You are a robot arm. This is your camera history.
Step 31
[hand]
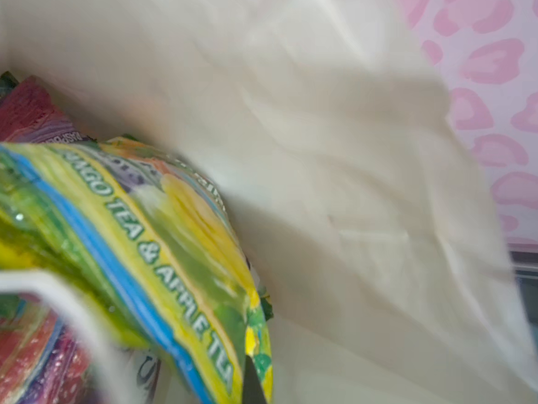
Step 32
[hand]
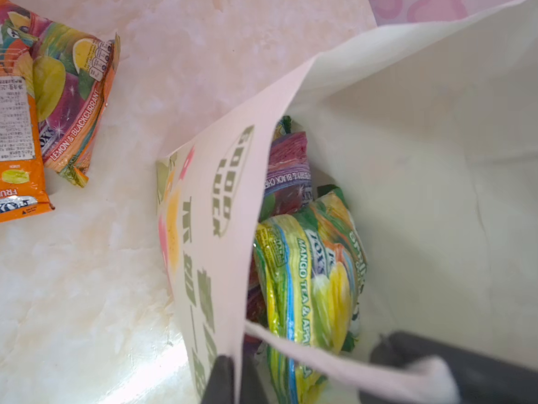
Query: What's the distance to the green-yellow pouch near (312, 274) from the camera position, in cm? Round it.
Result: Roughly 20 cm
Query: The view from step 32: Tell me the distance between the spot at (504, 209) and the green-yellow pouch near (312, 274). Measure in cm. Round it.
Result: Roughly 11 cm
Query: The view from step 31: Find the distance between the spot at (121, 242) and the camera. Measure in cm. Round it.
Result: Roughly 7 cm
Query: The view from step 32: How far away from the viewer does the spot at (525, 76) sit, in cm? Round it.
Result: Roughly 14 cm
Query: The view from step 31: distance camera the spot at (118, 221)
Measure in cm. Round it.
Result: Roughly 7 cm
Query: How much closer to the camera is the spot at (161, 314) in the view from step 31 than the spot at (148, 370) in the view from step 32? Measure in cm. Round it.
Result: 23 cm
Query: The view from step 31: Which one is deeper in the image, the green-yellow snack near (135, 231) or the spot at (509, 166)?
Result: The spot at (509, 166)
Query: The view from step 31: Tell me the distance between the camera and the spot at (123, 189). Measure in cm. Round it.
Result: Roughly 8 cm
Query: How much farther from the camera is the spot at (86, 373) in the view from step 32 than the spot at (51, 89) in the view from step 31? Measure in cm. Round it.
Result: 13 cm
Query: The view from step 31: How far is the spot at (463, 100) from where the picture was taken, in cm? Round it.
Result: Roughly 44 cm
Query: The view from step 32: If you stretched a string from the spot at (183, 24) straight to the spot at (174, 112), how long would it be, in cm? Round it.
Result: Roughly 9 cm
